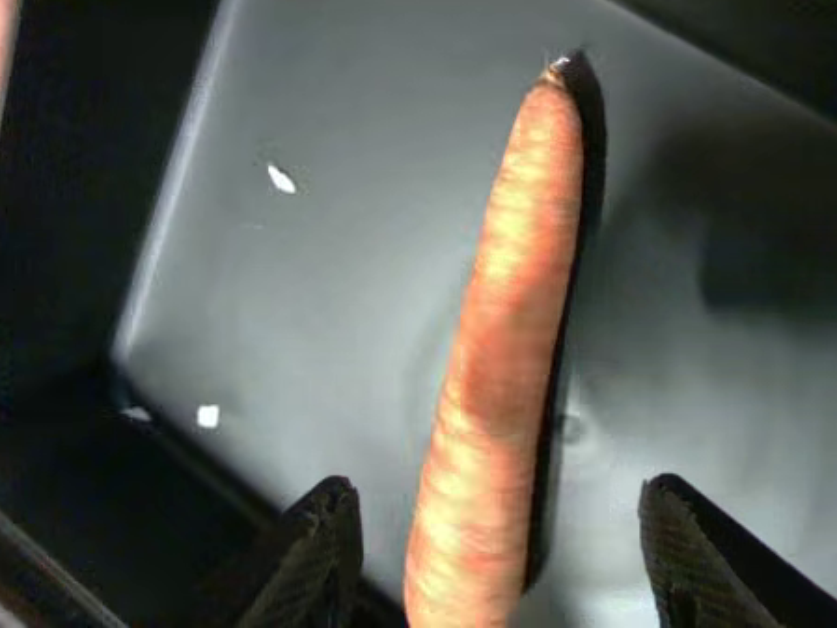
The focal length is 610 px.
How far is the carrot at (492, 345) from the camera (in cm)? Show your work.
Physical span ≈ 2.1 cm
Edge pixels: (455, 340), (553, 355)
Span in pixels = √((553 - 455)² + (355 - 340)²) = 99 px
Distance from the camera = focal length · physical span / span in pixels = 610 · 2.1 / 99 = 12.9 cm
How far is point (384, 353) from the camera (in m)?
0.151
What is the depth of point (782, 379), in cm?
12.0
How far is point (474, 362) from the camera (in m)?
0.127
